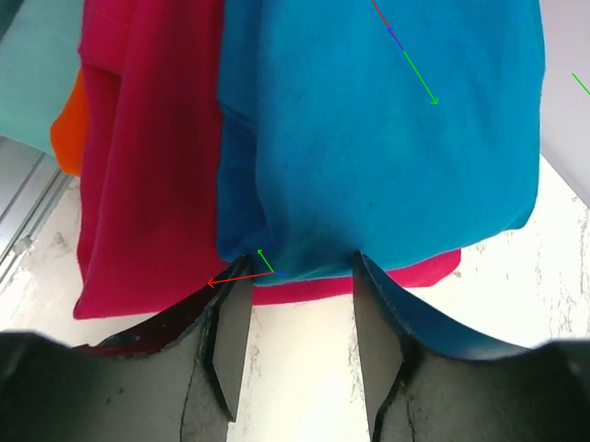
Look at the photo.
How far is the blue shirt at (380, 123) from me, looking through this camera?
Approximately 14.5 centimeters.
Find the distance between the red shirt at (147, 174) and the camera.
Approximately 14.7 centimeters.
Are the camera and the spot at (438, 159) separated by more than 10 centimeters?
Yes.
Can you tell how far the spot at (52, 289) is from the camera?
Approximately 19.4 centimeters.
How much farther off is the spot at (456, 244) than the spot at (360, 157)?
Approximately 4.0 centimeters.
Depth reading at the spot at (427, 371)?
Approximately 5.5 centimeters.
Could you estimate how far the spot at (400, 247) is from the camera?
Approximately 15.8 centimeters.
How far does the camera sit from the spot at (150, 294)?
Approximately 15.2 centimeters.
